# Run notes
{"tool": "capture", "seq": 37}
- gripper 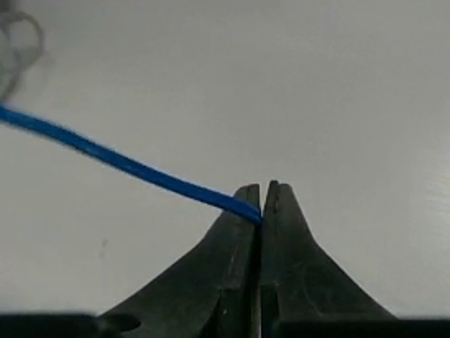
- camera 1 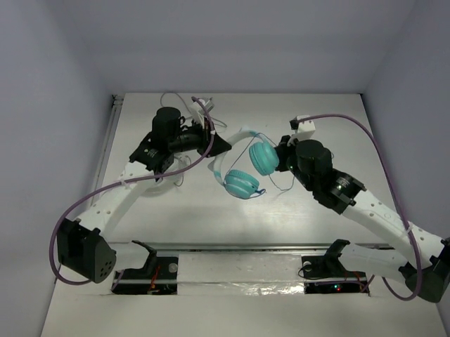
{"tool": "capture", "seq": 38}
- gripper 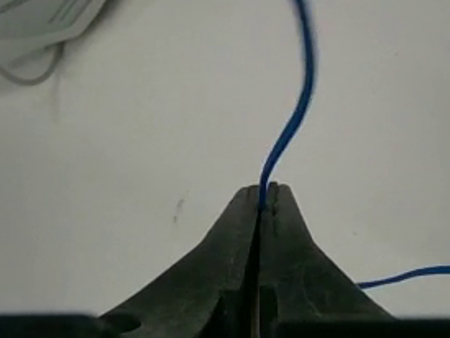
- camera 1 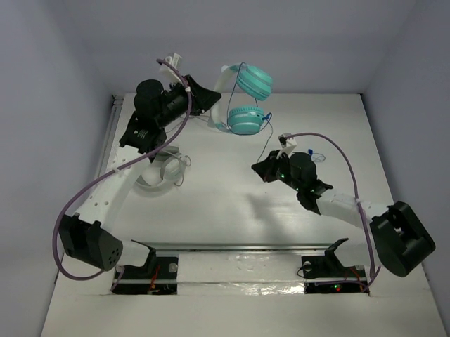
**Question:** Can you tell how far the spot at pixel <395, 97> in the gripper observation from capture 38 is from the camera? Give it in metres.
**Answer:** 0.279

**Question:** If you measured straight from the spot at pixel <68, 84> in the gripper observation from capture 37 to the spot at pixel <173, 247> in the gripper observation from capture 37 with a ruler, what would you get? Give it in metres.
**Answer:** 0.154

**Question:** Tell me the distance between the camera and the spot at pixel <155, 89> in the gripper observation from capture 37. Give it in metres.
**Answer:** 0.472

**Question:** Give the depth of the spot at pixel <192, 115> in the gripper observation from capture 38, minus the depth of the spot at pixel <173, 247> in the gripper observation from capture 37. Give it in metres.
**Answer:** -0.087

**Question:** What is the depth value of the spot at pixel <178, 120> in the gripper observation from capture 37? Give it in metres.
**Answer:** 0.459

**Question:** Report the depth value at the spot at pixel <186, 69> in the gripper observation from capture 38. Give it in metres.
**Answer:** 0.359

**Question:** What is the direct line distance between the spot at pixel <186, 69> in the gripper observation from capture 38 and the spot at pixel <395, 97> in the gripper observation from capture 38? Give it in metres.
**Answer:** 0.127

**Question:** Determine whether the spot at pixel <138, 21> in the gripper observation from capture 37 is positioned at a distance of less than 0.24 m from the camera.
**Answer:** No.

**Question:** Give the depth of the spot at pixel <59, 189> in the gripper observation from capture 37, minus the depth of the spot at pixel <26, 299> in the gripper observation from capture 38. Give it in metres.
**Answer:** 0.083

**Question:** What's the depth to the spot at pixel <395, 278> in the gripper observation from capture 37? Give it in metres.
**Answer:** 0.387

